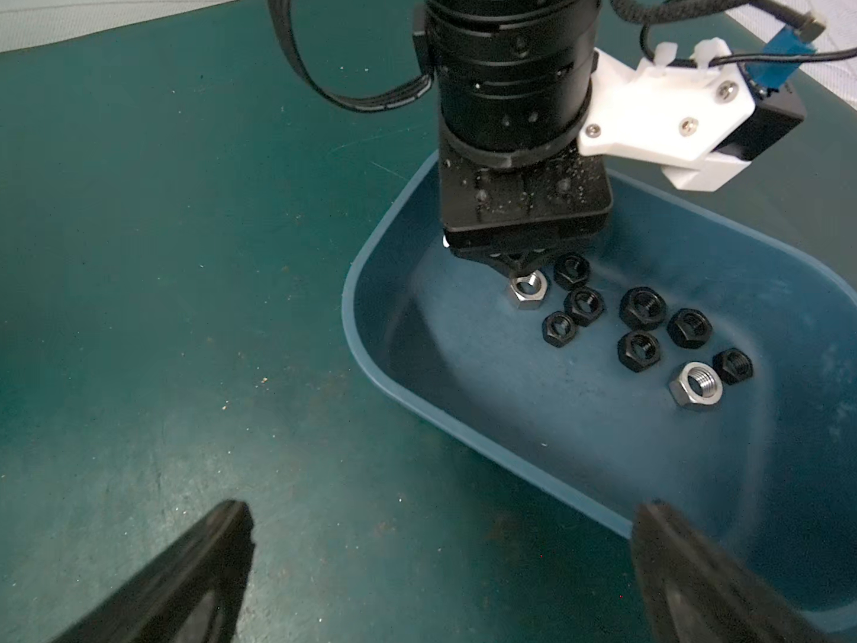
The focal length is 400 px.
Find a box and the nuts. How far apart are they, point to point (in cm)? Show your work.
Box: at (409, 346), depth ≈ 24.6 cm
Nuts: at (640, 309), depth ≈ 26.3 cm
Offset across the image ≈ 15.3 cm
Depth offset = 26.3 − 24.6 = 1.7 cm
Distance = √(offset across the image² + depth offset²) = √(15.3² + 1.7²) = 15.4 cm
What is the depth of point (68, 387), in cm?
22.8
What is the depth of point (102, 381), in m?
0.231
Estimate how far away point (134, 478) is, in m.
0.209
